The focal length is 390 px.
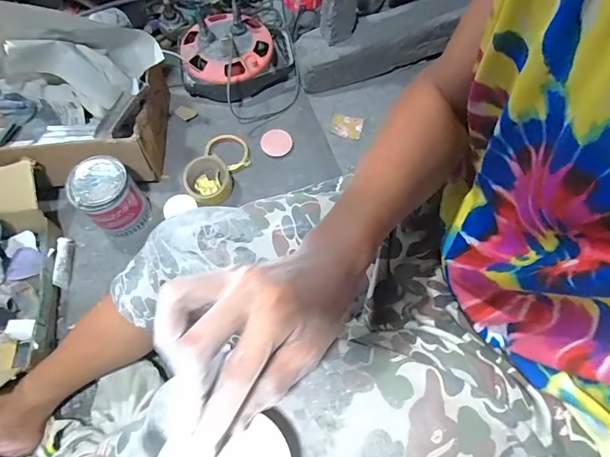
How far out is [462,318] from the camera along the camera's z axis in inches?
14.59

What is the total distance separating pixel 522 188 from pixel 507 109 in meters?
0.058

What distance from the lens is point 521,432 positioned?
30.6cm

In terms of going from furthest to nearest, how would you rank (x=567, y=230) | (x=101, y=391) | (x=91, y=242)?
1. (x=91, y=242)
2. (x=101, y=391)
3. (x=567, y=230)

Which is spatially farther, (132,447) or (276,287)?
(132,447)

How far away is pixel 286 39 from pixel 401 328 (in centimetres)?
74.4

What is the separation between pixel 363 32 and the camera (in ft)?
2.787

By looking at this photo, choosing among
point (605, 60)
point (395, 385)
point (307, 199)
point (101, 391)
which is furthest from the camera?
point (101, 391)

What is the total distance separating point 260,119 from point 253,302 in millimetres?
696

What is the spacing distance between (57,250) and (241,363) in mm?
625

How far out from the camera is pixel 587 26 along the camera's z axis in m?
0.213

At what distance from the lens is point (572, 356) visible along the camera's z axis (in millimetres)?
268

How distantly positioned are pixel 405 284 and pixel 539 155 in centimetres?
18.9

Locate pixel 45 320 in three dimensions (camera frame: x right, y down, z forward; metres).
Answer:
(-0.434, 0.153, 0.619)

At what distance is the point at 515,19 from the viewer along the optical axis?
26.5 cm

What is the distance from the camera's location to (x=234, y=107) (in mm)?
871

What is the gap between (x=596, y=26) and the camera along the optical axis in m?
0.209

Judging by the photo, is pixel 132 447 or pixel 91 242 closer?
pixel 132 447

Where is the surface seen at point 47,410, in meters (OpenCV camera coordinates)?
(-0.396, 0.279, 0.569)

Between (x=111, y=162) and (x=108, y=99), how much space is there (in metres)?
0.163

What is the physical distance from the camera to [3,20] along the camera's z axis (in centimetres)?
56.8

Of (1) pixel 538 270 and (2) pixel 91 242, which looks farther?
(2) pixel 91 242

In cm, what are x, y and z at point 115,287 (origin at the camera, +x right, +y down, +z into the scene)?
(-25.1, 7.8, 49.6)
